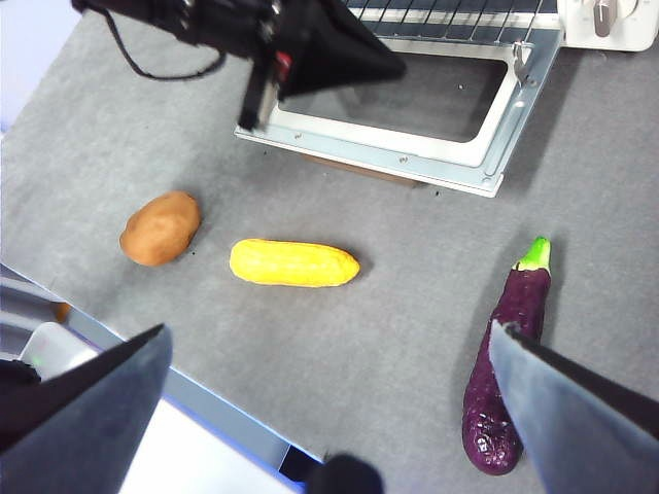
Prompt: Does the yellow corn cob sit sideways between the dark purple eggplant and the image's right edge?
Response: no

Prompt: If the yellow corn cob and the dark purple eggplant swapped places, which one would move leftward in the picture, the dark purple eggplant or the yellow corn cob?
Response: the dark purple eggplant

